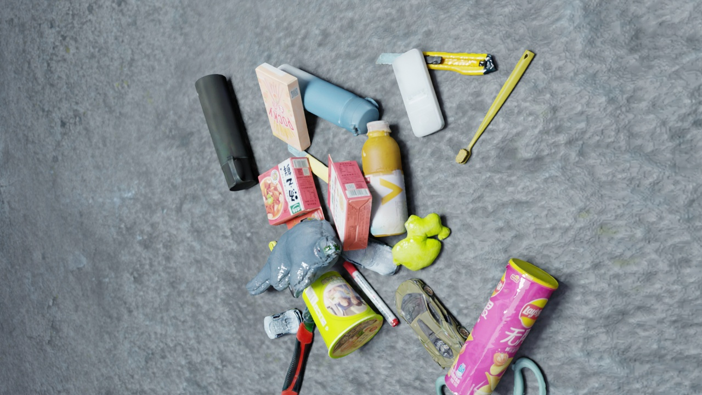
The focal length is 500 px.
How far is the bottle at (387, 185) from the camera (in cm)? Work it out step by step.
Edge pixels: (376, 120), (391, 236)
Physical span across the line of sight ≈ 19.3 cm
Apparent span = √((391 - 376)² + (236 - 120)²) = 117 px
Depth = focal length × physical span / apparent span = 500 × 19.3 / 117 = 82.5 cm
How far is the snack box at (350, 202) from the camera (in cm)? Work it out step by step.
Edge pixels: (349, 160), (349, 250)
Physical span across the line of sight ≈ 15.2 cm
Apparent span = 250 - 160 = 90 px
Depth = focal length × physical span / apparent span = 500 × 15.2 / 90 = 84.4 cm
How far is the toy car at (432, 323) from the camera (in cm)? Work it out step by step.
Edge pixels: (399, 285), (458, 354)
Physical span across the line of sight ≈ 14.7 cm
Apparent span = √((458 - 399)² + (354 - 285)²) = 91 px
Depth = focal length × physical span / apparent span = 500 × 14.7 / 91 = 80.8 cm
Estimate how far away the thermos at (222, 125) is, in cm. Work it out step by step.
Edge pixels: (208, 74), (245, 189)
Physical span across the line of sight ≈ 25.0 cm
Apparent span = √((245 - 208)² + (189 - 74)²) = 121 px
Depth = focal length × physical span / apparent span = 500 × 25.0 / 121 = 103.3 cm
